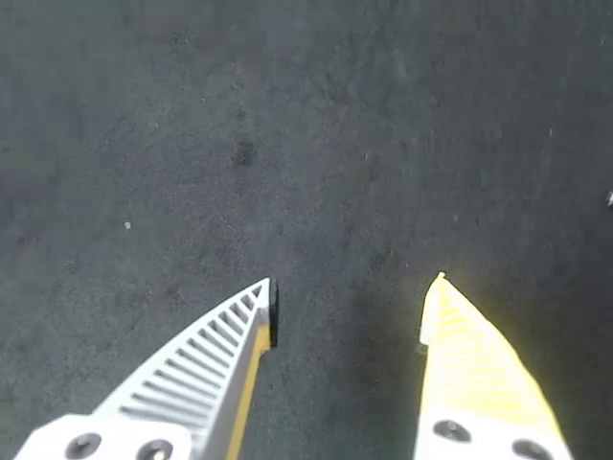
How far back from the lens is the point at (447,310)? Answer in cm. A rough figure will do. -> 11 cm
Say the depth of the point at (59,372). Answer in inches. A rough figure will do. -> 7 in
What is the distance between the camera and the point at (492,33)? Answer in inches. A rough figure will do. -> 8 in
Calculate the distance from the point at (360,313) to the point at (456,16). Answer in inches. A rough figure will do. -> 5 in
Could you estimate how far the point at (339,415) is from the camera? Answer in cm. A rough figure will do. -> 15 cm
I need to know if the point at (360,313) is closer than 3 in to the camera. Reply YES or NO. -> NO
